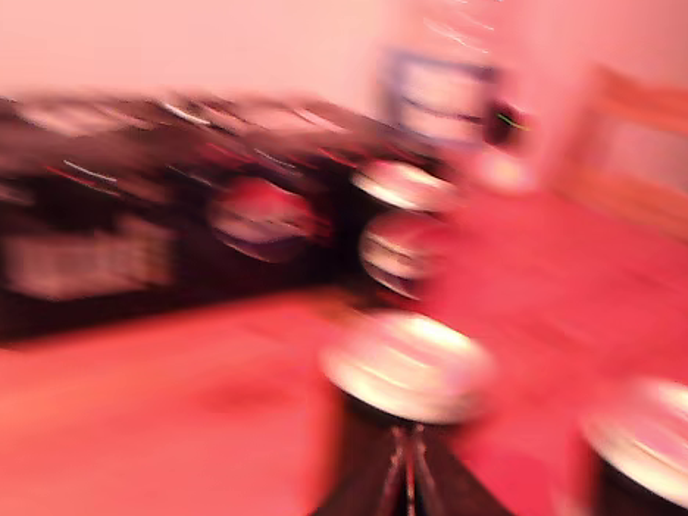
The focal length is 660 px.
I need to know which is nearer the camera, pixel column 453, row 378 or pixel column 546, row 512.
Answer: pixel column 453, row 378
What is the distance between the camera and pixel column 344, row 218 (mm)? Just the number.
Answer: 559
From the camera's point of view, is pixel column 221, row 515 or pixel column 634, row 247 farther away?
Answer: pixel column 634, row 247
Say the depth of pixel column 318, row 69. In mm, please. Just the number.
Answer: 810
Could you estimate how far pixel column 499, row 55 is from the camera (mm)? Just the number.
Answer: 799
